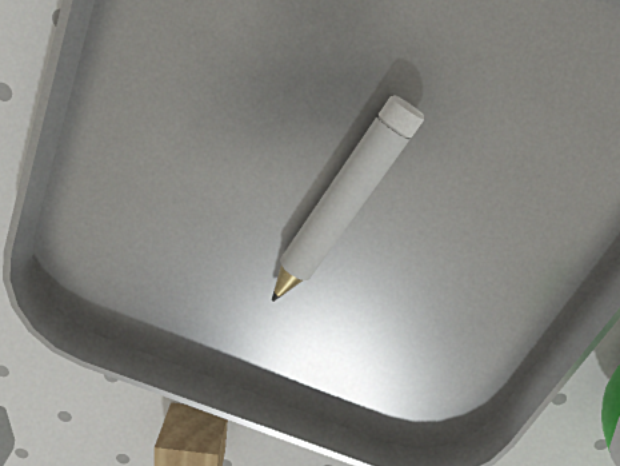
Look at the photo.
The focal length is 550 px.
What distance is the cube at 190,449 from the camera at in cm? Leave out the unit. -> 21.5
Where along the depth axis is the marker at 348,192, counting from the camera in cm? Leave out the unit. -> 17.8
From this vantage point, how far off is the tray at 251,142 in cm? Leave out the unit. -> 18.5
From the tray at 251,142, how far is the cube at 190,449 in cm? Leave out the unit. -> 12.3
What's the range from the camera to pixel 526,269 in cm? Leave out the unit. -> 20.2
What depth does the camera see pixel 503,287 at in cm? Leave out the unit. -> 20.6
